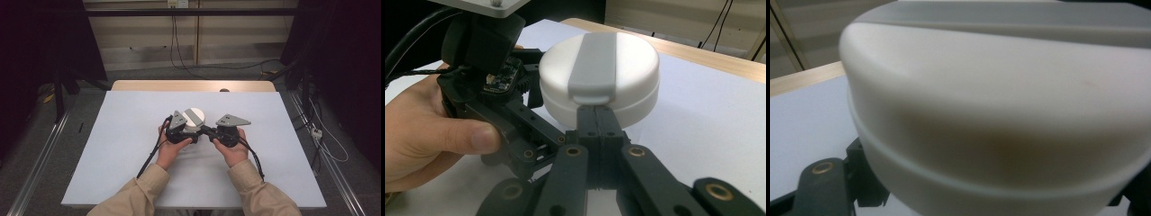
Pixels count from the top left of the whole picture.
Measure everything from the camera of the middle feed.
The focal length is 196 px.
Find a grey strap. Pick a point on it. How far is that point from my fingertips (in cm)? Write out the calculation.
Where the fingertips would meet: at (590, 119), depth: about 11.2 cm
Grey strap: at (593, 63), depth: about 10.5 cm
Forward = object depth - fingertip depth = 10.5 - 11.2 = -0.7 cm
Right of the fingertips: about 0.1 cm
Down from the fingertips: about -3.0 cm
Distance = sqrt(forward^2 + right^2 + down^2) = sqrt((-0.7)^2 + 0.1^2 + (-3.0)^2) = 3.1 cm
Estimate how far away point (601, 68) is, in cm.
9.9
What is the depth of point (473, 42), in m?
0.108
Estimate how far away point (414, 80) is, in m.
0.360
